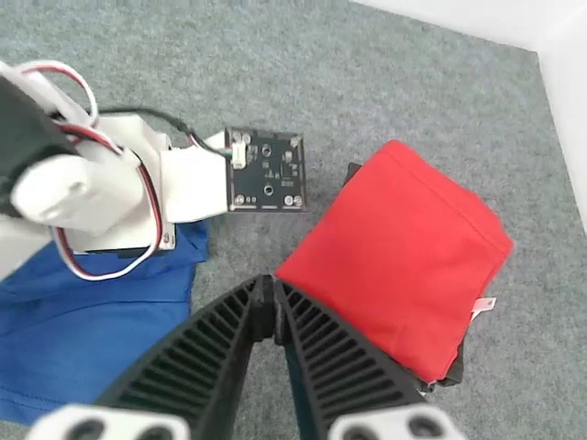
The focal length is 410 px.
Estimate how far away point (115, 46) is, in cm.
38.2
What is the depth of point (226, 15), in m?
0.431
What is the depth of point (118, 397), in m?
0.081
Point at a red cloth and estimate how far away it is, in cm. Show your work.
Pixel: (406, 247)
Endpoints: (333, 205), (472, 303)
Size in the image = √((472 − 333)² + (303 − 205)²) = 170 px
True size ≈ 13.2 cm
Distance = focal length × true size / size in the image = 410 × 13.2 / 170 = 31.8 cm
